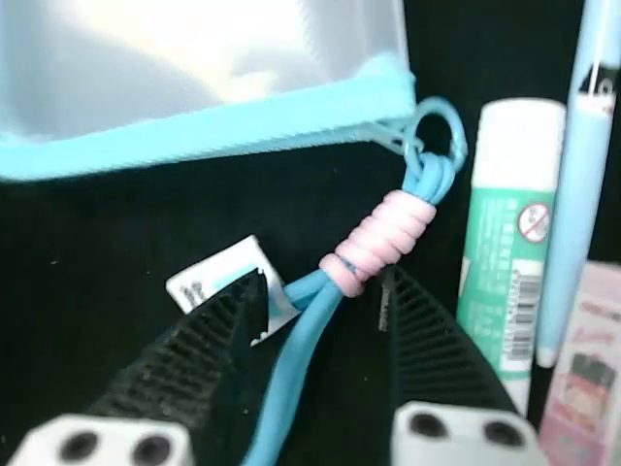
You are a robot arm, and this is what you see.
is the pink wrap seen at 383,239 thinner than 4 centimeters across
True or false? true
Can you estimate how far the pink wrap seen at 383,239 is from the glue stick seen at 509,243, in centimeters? 3.3
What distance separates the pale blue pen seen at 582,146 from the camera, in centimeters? 11.8
